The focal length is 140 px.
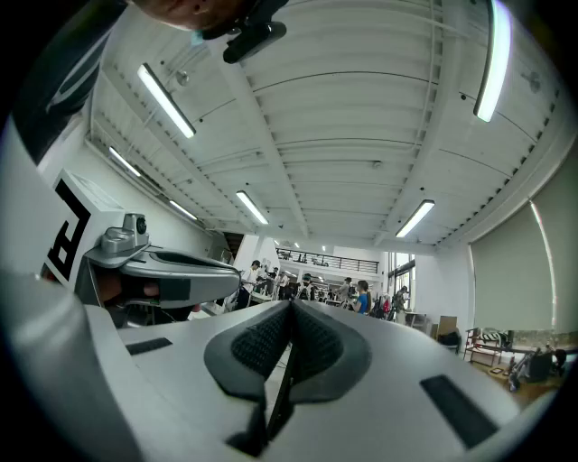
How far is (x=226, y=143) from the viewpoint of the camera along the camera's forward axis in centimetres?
211.2

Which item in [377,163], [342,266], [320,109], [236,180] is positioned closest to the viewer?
[320,109]

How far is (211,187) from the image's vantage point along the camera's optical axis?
3.401 m

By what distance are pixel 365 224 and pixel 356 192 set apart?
1.275m

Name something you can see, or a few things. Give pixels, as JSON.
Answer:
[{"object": "railed mezzanine", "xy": [325, 263]}]

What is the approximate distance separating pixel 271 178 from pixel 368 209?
2270mm

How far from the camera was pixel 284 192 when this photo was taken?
2.796 metres

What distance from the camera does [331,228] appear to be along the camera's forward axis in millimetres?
4071

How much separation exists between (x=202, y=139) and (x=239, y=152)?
2.699ft

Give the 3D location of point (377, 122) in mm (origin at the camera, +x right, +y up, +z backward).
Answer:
(1079, 1341, -1259)

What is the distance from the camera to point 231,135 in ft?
6.369

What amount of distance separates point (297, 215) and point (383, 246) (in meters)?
2.933

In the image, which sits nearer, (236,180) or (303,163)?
(303,163)

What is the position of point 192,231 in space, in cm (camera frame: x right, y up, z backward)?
(-433.1, -8.6, -520.8)

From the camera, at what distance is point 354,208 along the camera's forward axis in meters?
2.955

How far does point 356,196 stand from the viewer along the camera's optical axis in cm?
258.0

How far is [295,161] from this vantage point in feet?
7.279

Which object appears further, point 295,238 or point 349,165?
point 295,238
